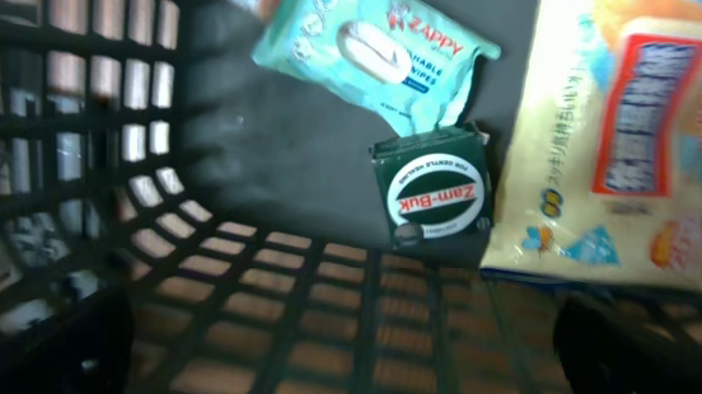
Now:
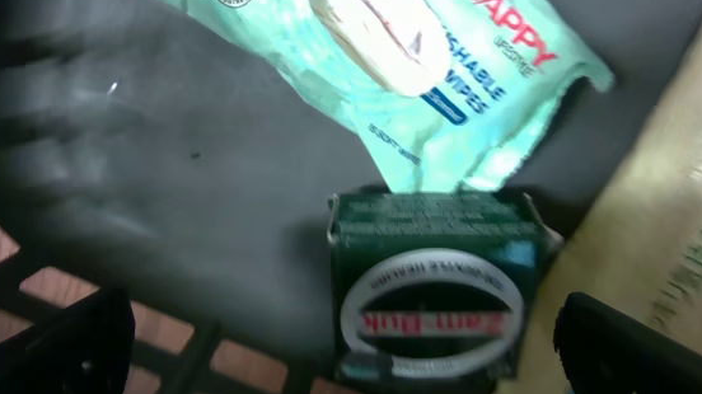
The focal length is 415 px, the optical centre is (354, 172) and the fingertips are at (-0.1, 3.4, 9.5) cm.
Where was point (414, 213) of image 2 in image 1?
[413, 142]
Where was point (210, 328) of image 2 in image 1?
[319, 239]
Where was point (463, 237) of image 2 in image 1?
[438, 145]
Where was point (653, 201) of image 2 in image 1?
[535, 108]
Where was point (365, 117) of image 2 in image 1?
[378, 99]
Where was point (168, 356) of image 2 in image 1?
[302, 249]
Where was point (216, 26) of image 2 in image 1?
[294, 73]
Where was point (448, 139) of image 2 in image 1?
[422, 101]
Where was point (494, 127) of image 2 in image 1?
[444, 90]
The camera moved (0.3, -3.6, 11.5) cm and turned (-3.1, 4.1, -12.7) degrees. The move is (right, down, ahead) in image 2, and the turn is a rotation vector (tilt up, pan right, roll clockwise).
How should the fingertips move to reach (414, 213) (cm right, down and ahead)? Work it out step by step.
Same point in image 1: (413, 142)
Lens distortion: small
Without the rotation = (413, 142) rotated by (3.1, -4.1, 12.7) degrees = (391, 130)
Disparity in y = 130 - 213 = -83 px
Pixels from centre = 130 - 172 = -42 px
Depth = (focal length × move down - pixels from centre × move ahead) / disparity = (415 × (-3.6) - (-42) × 11.5) / (-83) = (-1494 - (-483)) / (-83) = -1011 / (-83) = 12.2 cm
Right of the camera = (x - centre x) × depth / focal length = (414 - 354) × 12.2 / 415 = 1.8 cm
Down from the camera = (y - centre y) × depth / focal length = (213 - 172) × 12.2 / 415 = 1.2 cm
Offset = (right, down, depth) - fingertips = (1.8, 1.2, 12.2) - (-0.1, 3.4, 9.5) = (1.9, -2.2, 2.7) cm
Between the fingers? no
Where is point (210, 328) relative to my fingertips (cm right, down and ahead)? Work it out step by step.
Same point in image 1: (319, 239)
Lens distortion: small
Without the rotation = (319, 239) rotated by (3.1, -4.1, 12.7) degrees = (278, 204)
Disparity in y = 204 - 328 = -124 px
Pixels from centre = 204 - 172 = 32 px
Depth = (focal length × move down - pixels from centre × move ahead) / disparity = (415 × (-3.6) - 32 × 11.5) / (-124) = (-1494 - 368) / (-124) = -1862 / (-124) = 15.0 cm
Right of the camera = (x - centre x) × depth / focal length = (210 - 354) × 15.0 / 415 = -5.2 cm
Down from the camera = (y - centre y) × depth / focal length = (328 - 172) × 15.0 / 415 = 5.6 cm
Offset = (right, down, depth) - fingertips = (-5.2, 5.6, 15.0) - (-0.1, 3.4, 9.5) = (-5.1, 2.2, 5.5) cm
Between the fingers? no
